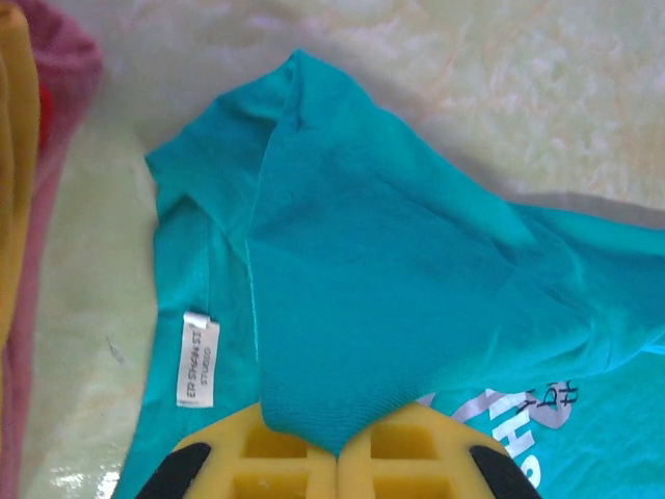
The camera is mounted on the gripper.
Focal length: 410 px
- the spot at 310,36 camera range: 7.7 in
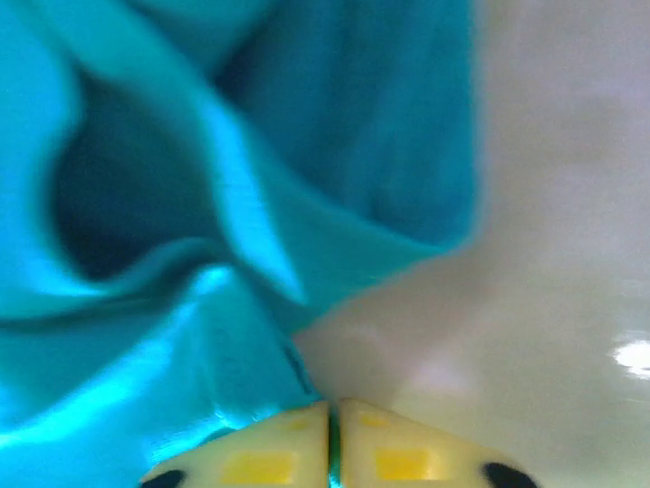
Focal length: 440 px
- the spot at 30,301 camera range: 3.2 in
